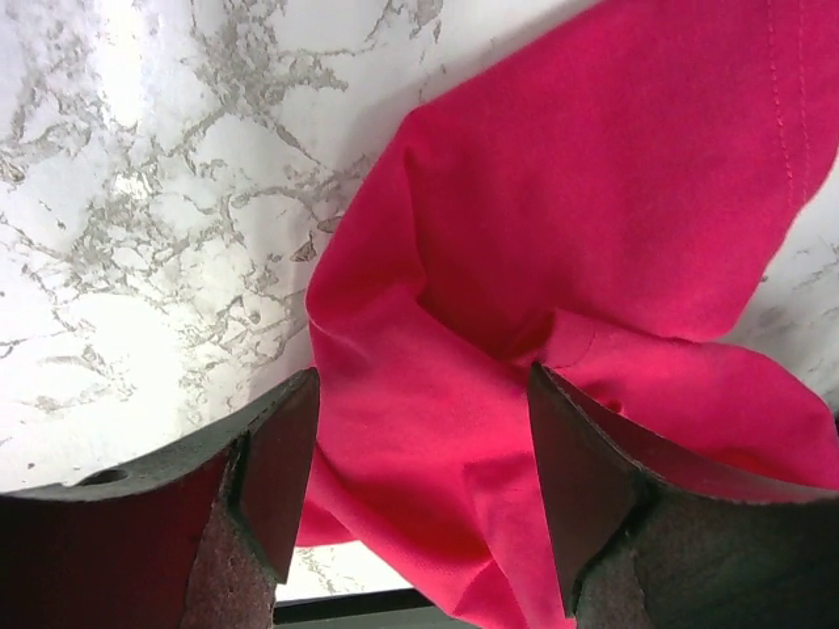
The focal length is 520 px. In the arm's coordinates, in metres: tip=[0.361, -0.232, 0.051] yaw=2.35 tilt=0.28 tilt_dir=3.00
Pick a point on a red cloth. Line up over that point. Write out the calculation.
Red cloth: at (584, 210)
Going straight down, the gripper lands at: (416, 364)
Gap right in the picture ≈ 0.056 m
Gap up in the picture ≈ 0.036 m
Picture right, in the arm's axes = (cos(yaw), sin(yaw)) = (cos(2.35), sin(2.35)) = (-0.703, 0.711)
Picture up, in the arm's axes = (-sin(yaw), cos(yaw)) = (-0.711, -0.703)
Move = gap right × picture right + gap up × picture up = 0.056 × (-0.703, 0.711) + 0.036 × (-0.711, -0.703) = (-0.065, 0.015) m
Target = tip + move = (0.361, -0.232) + (-0.065, 0.015) = (0.296, -0.217) m
Length of the move = √((-0.065)² + 0.015²) = 0.067 m
Lined up to begin with (within 0.02 m)? 0.067 ≥ 0.02, so no
